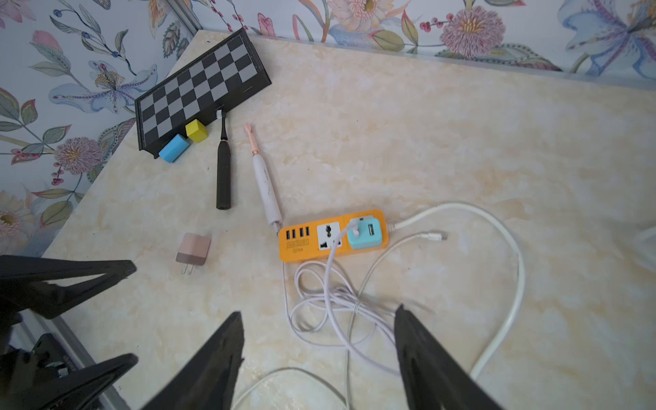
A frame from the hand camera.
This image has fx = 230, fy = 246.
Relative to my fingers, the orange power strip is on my left.
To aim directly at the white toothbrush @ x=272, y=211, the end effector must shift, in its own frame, down.
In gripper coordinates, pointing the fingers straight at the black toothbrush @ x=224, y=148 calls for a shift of 19.3 cm to the left and 3.5 cm down.
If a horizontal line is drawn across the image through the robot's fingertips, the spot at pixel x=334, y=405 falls below it.
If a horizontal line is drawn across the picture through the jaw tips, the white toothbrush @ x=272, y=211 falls above it.
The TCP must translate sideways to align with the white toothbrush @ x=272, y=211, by 8.2 cm to the left.
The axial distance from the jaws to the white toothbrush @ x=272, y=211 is 26.2 cm.
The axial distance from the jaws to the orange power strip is 20.9 cm.
